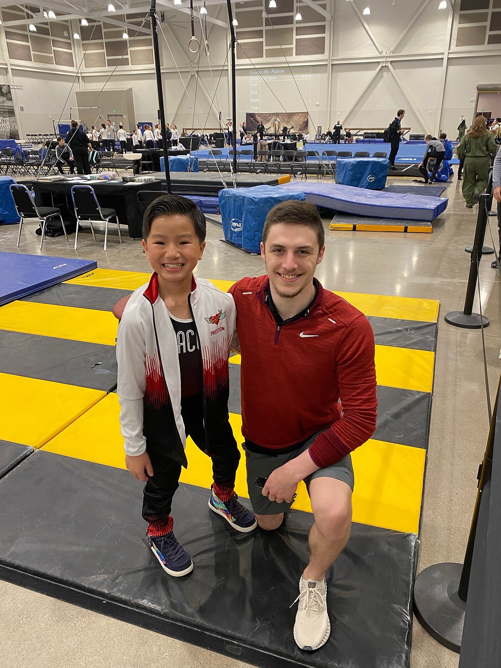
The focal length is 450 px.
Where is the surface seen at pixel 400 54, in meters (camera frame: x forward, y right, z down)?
(21.19, 7.02, -13.13)

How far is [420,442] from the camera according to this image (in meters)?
2.56

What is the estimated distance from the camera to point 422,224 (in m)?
7.95

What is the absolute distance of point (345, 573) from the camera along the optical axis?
5.88ft

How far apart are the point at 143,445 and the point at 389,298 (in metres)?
3.76

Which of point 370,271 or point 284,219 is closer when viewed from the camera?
point 284,219

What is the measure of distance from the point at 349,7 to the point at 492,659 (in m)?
26.4

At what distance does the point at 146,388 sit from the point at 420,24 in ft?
82.3

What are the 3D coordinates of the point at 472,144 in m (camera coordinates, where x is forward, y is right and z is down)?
(8.13, 3.99, -3.41)

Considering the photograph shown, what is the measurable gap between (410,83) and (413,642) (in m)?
25.0

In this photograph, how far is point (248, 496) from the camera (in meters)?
2.15

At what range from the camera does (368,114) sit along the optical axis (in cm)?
2294

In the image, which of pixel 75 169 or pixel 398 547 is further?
pixel 75 169

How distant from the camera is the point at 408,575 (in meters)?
1.77

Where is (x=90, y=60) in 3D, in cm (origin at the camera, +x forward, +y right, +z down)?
(2723, -967, -1649)

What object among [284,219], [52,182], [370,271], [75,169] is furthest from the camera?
[75,169]

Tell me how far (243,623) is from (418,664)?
61 centimetres

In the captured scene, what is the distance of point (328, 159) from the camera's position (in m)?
15.1

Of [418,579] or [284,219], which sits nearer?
[284,219]

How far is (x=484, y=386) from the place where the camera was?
3189mm

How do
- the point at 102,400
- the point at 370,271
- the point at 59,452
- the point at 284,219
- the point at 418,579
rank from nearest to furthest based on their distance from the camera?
1. the point at 284,219
2. the point at 418,579
3. the point at 59,452
4. the point at 102,400
5. the point at 370,271

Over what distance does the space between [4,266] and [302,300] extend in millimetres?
5231

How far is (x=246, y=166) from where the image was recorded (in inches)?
618
